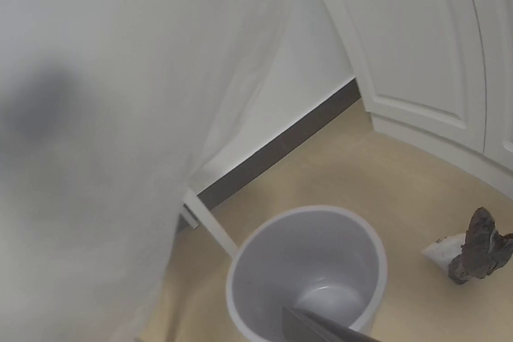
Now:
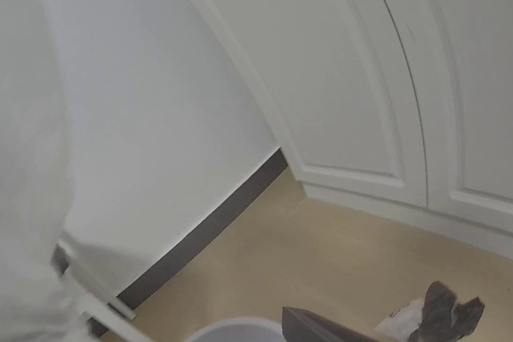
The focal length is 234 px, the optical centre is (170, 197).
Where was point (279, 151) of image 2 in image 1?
[354, 81]
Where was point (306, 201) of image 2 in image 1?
[372, 134]
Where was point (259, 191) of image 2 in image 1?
[327, 121]
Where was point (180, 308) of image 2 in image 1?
[242, 219]
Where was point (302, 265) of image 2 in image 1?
[362, 190]
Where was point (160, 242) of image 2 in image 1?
[228, 157]
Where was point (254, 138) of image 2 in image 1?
[327, 67]
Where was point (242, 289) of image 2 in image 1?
[303, 205]
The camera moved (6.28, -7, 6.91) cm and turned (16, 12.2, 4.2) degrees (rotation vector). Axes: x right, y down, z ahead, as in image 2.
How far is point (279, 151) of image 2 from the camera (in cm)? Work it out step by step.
Same point in image 1: (354, 81)
Lens distortion: too large to triangulate
Depth: about 91.1 cm
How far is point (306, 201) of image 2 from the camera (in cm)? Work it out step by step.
Same point in image 1: (372, 134)
Lens distortion: too large to triangulate
Depth: about 72.0 cm
